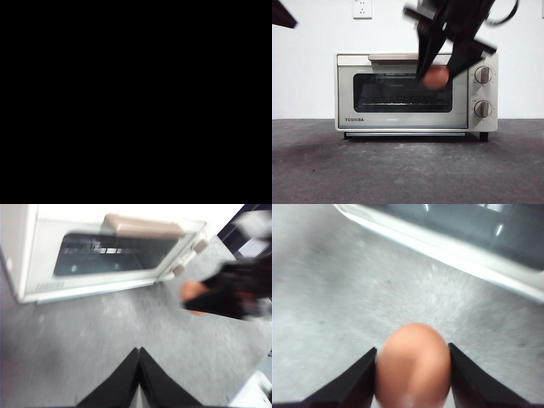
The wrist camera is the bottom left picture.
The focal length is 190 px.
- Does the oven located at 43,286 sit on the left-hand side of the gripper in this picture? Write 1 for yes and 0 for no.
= 1
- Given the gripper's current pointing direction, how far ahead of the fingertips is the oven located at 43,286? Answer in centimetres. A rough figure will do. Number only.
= 17
